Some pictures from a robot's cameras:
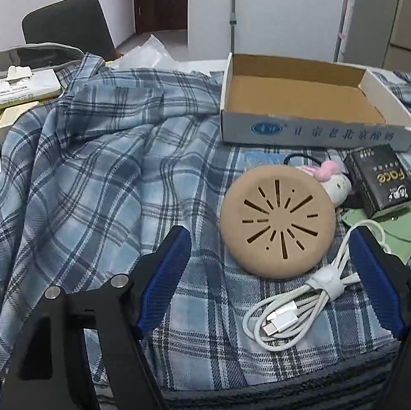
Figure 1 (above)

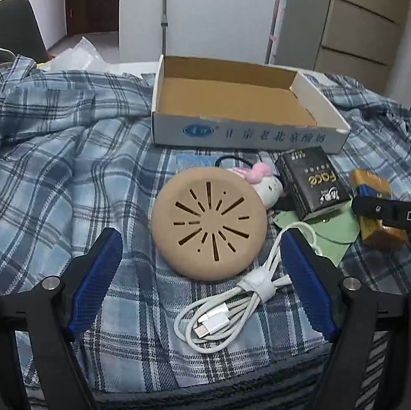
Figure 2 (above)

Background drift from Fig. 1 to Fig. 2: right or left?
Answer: Left
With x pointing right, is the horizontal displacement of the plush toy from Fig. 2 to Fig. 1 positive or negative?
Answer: Positive
